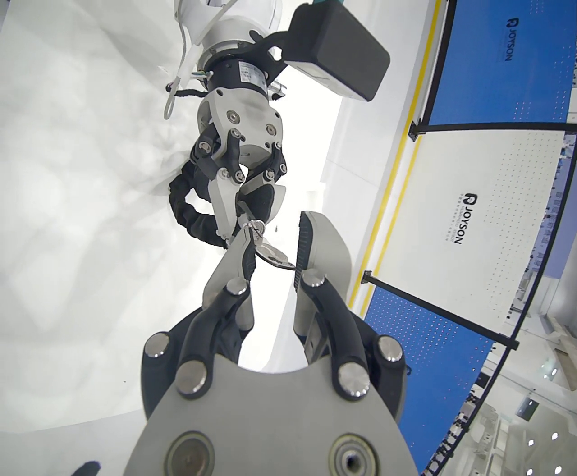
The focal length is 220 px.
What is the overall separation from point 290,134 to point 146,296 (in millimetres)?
448

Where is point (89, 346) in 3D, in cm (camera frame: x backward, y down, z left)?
(-35.7, 20.2, 32.6)

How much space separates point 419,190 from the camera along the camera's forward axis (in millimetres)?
2066

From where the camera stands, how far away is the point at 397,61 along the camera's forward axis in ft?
5.39

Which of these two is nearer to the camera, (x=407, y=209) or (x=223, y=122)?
(x=223, y=122)

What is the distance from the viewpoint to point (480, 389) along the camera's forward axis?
1462mm

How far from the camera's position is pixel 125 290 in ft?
1.22

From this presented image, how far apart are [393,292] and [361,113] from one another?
1626 mm

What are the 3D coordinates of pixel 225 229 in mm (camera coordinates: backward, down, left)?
(-170, -1, 41)

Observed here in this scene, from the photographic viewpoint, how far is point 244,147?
181 millimetres

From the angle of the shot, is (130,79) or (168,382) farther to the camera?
(130,79)

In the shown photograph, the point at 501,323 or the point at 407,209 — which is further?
the point at 407,209

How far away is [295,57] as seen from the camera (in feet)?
0.40

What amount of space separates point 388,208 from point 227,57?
7.510 ft

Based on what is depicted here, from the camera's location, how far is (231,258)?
10.4 centimetres

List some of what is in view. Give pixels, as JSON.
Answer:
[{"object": "lock cylinder", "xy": [255, 226]}, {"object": "key", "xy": [273, 257]}]

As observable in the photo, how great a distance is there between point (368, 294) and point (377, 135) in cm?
160.6

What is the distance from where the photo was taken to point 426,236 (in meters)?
1.95
